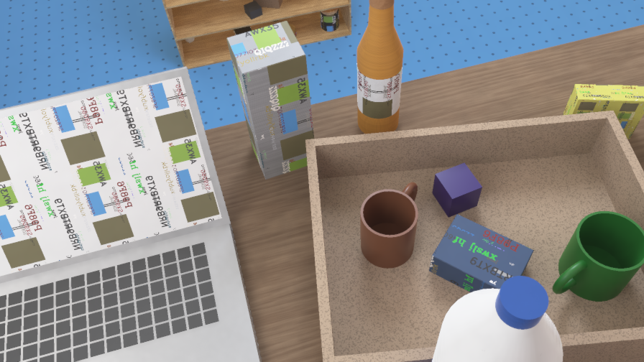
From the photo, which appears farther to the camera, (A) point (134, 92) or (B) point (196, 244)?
(B) point (196, 244)

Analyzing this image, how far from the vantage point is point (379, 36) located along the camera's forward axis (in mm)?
731

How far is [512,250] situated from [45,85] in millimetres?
2157

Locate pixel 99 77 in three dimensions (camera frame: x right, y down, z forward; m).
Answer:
(-0.879, -0.408, 2.359)

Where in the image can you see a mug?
(606, 248)

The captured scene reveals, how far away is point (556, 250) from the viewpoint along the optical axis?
73.8 cm

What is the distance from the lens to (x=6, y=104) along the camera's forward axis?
2.300 m

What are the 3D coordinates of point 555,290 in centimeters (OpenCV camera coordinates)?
(26.0, 12.2, 66.4)

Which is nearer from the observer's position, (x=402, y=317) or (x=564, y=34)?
(x=402, y=317)

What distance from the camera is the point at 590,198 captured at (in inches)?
30.69

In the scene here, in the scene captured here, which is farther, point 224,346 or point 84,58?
point 84,58

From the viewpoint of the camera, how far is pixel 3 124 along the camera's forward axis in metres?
0.678

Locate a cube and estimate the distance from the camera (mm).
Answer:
(456, 189), 748 mm

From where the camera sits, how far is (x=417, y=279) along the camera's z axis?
0.725m

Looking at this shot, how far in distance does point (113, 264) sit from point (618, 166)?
646 mm

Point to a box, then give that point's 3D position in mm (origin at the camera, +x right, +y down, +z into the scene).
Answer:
(477, 256), at (181, 88, 695)

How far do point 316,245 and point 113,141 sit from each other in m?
0.272

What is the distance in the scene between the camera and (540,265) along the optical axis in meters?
0.727

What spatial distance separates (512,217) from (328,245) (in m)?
0.240

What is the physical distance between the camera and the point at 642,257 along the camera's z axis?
2.136ft
